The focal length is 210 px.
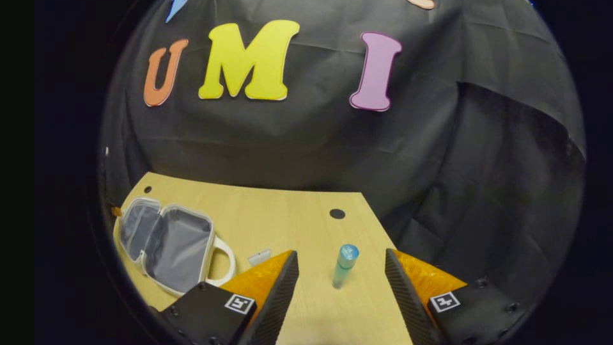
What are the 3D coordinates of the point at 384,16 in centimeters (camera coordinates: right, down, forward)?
(24.2, -63.6, 45.6)

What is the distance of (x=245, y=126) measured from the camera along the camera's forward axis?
636 millimetres

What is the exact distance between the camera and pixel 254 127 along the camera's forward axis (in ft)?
2.10

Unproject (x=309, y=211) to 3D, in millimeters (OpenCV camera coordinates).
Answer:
(6, 150, 667)

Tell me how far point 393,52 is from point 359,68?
0.489ft

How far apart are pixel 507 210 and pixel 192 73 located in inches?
54.00

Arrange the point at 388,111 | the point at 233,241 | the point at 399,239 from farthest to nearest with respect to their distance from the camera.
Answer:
the point at 399,239 > the point at 388,111 > the point at 233,241

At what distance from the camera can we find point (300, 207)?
2.246ft

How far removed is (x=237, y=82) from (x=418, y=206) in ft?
3.40

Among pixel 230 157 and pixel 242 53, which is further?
pixel 230 157

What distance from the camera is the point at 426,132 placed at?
709mm

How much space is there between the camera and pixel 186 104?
602 millimetres

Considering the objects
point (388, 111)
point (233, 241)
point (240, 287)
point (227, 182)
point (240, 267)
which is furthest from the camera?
point (227, 182)

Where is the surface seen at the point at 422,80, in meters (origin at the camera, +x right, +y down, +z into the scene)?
(0.436, -0.407, 0.601)

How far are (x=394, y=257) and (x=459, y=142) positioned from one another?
867 mm

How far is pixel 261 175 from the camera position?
0.74 meters

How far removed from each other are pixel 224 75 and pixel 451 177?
105.3 cm

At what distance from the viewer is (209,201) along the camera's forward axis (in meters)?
0.63

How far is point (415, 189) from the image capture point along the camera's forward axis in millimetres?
847

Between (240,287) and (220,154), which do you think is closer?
(240,287)

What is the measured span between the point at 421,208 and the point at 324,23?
42.09 inches

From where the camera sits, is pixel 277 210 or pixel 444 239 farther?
pixel 444 239

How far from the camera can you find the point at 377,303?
34.3cm
